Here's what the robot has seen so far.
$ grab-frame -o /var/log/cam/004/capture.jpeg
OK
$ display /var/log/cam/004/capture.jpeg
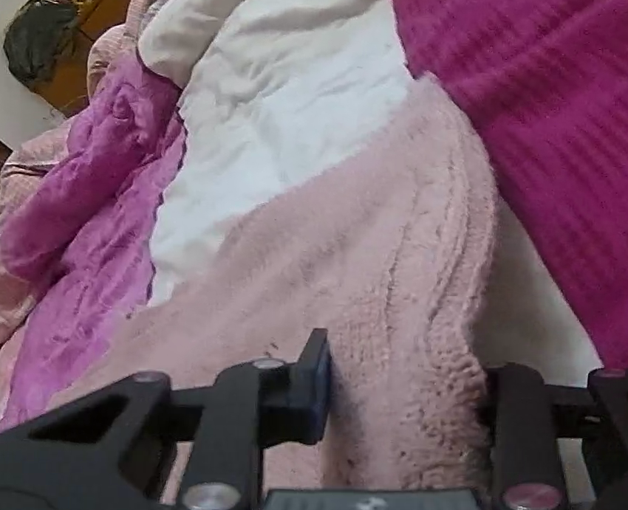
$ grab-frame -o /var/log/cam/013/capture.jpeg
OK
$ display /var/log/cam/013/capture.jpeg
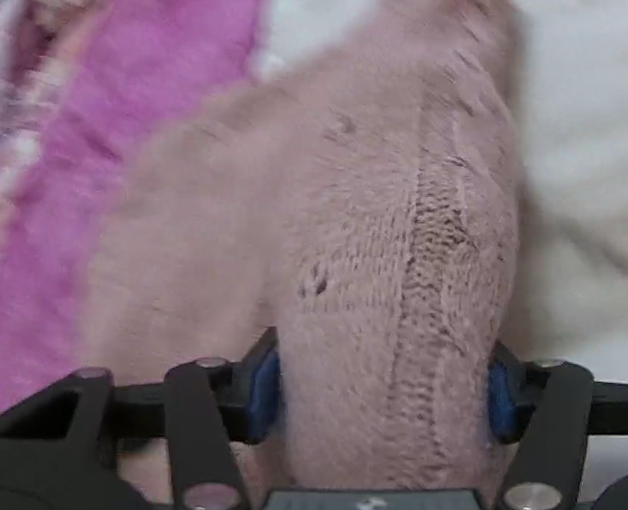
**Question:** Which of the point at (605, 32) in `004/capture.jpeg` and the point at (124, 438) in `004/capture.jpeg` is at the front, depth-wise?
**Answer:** point at (124, 438) in `004/capture.jpeg`

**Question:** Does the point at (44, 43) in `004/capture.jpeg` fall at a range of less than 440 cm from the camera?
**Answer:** yes

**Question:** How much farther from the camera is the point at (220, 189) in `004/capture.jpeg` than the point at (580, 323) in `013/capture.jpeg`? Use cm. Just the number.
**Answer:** 27.2

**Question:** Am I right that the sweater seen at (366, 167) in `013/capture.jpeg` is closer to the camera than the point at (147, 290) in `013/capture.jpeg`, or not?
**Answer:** yes

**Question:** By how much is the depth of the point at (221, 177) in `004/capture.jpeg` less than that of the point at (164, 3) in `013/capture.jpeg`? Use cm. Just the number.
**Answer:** 10.3

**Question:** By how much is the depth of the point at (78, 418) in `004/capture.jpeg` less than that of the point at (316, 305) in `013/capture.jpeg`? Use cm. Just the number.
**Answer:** 3.8

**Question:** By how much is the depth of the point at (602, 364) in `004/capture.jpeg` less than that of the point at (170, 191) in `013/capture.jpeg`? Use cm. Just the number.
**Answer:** 12.7

